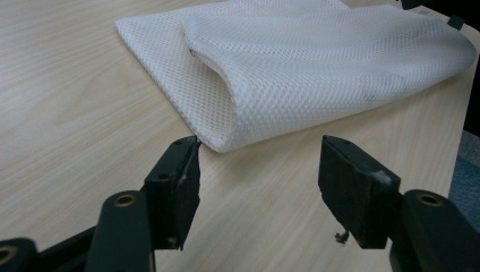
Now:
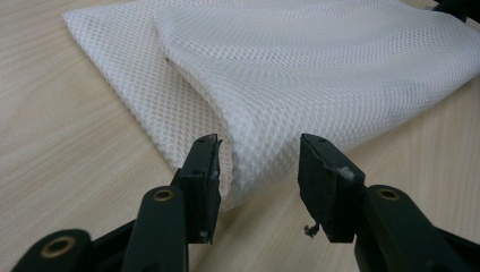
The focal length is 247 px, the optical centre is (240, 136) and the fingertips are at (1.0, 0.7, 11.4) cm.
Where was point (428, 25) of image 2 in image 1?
[416, 30]
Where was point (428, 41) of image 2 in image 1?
[414, 43]
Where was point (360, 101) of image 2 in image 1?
[343, 86]
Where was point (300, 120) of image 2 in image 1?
[288, 96]
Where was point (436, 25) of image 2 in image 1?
[424, 30]
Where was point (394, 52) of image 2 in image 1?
[381, 52]
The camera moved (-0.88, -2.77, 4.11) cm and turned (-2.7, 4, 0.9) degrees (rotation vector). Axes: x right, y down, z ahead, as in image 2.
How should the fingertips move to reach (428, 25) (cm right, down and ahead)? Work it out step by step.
Match in image 1: (416, 30)
Lens distortion: small
With the camera's turn undone = (416, 30) rotated by (2.7, -4, -0.9) degrees = (393, 19)
Disparity in x = 393 − 428 = -35 px
Pixels from centre = 393 − 240 = 153 px
Depth = (focal length × move right − pixels from centre × move ahead) / disparity = (247 × (-0.88) − 153 × 4.11) / (-35) = (-217.36 − 628.83) / (-35) = -846.19 / (-35) = 24.2 cm
Right of the camera ≈ 18.7 cm
Down from the camera ≈ -11.0 cm
Offset = (right, down, depth) − fingertips = (18.7, -11.0, 24.2) − (1.0, 0.7, 11.4) = (17.7, -11.7, 12.8) cm
Between the fingers? no
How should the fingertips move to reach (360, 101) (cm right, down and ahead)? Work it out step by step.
Match in image 1: (343, 86)
Lens distortion: small
With the camera's turn undone = (343, 86) rotated by (2.7, -4, -0.9) degrees = (323, 74)
Disparity in x = 323 − 360 = -37 px
Pixels from centre = 323 − 240 = 83 px
Depth = (focal length × move right − pixels from centre × move ahead) / disparity = (247 × (-0.88) − 83 × 4.11) / (-37) = (-217.36 − 341.13) / (-37) = -558.49 / (-37) = 15.1 cm
Right of the camera = (x − centre x) × depth / focal length = (360 − 240) × 15.1 / 247 = 7.3 cm
Down from the camera = (y − centre y) × depth / focal length = (101 − 136) × 15.1 / 247 = -2.1 cm
Offset = (right, down, depth) − fingertips = (7.3, -2.1, 15.1) − (1.0, 0.7, 11.4) = (6.3, -2.8, 3.7) cm
Between the fingers? no
